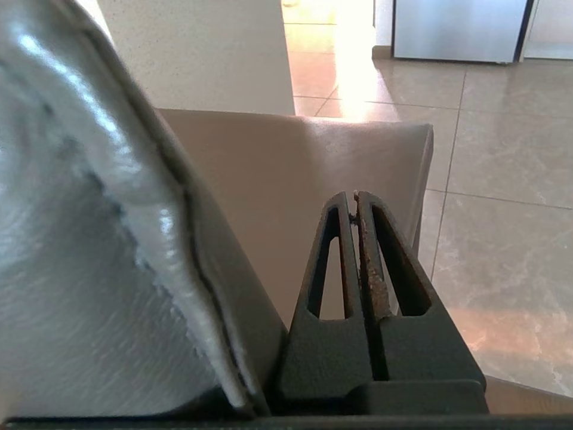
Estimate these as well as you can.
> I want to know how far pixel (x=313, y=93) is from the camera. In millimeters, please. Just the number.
1906
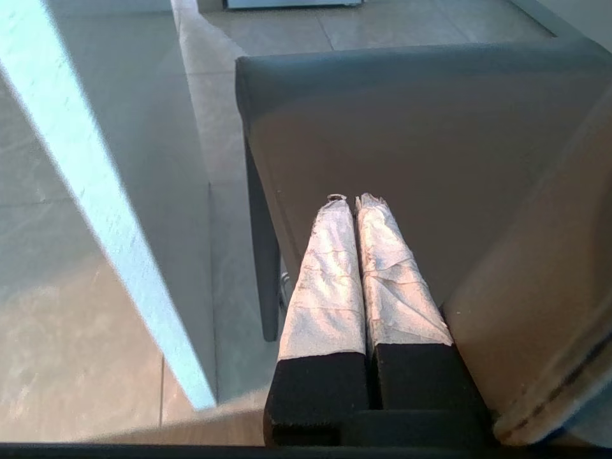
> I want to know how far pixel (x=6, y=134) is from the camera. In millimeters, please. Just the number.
1306
